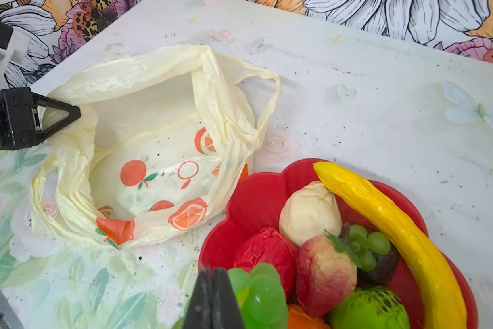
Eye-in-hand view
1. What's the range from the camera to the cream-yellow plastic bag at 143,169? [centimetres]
43.8 cm or so.
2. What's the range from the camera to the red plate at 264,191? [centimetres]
35.0 cm or so.
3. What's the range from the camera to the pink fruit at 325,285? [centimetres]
24.4 cm or so.
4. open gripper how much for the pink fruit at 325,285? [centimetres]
6.2 cm
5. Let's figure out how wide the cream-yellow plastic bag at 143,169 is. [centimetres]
Maybe 26.6 cm.
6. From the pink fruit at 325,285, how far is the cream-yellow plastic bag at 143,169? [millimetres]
That's roughly 297 mm.
